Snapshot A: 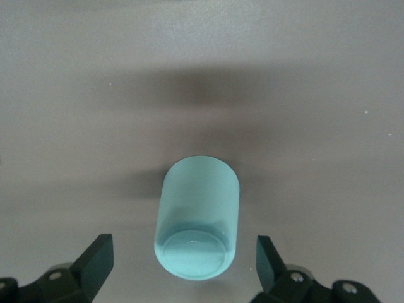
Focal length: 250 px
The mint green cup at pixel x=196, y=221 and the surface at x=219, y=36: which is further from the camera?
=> surface at x=219, y=36
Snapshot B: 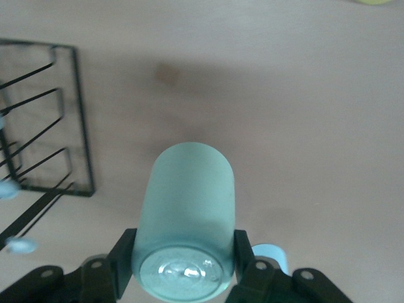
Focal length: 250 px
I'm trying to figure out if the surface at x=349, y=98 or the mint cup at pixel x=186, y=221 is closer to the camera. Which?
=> mint cup at pixel x=186, y=221
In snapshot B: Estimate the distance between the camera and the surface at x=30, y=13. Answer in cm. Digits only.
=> 28.9
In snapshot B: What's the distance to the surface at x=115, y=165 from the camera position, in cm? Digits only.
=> 37.8
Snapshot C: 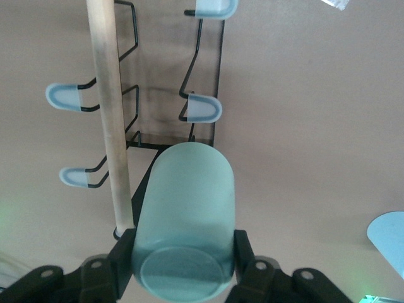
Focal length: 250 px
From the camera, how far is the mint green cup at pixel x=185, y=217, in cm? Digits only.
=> 12.9
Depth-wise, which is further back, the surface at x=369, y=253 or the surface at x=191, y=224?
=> surface at x=369, y=253
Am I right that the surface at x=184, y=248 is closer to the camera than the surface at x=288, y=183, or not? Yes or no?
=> Yes.
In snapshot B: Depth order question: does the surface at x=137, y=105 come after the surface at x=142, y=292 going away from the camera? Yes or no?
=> No.
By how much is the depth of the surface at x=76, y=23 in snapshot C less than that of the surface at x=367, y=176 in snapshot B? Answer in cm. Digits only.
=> 7.9
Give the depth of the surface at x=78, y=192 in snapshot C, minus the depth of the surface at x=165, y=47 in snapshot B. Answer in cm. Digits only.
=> 11.3
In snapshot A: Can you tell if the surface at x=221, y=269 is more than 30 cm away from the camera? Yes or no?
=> No.
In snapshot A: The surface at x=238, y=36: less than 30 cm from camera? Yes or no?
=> Yes.
